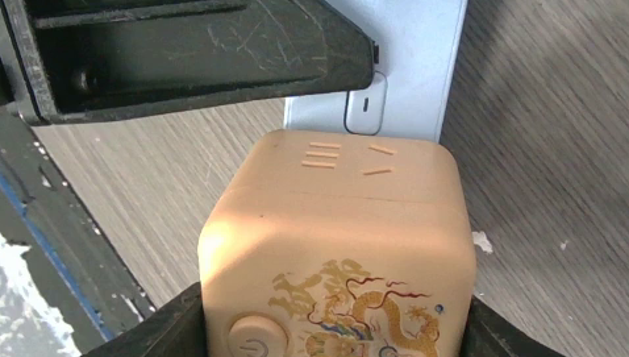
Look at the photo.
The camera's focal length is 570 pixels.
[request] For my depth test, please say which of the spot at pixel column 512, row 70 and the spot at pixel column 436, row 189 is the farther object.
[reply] the spot at pixel column 512, row 70
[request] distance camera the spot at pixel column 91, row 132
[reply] 30.3 cm
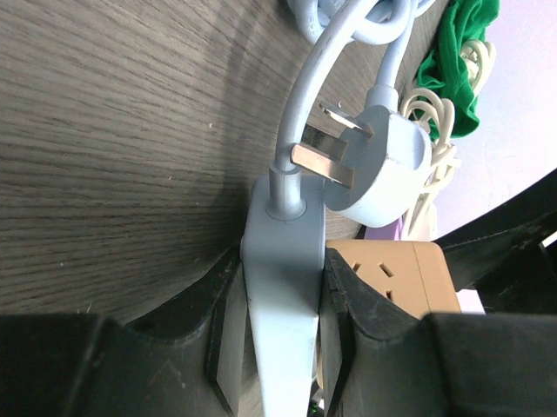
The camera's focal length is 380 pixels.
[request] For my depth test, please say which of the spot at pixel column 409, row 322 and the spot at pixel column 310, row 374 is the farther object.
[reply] the spot at pixel column 310, row 374
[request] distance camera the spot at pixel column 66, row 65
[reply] 7.2 cm
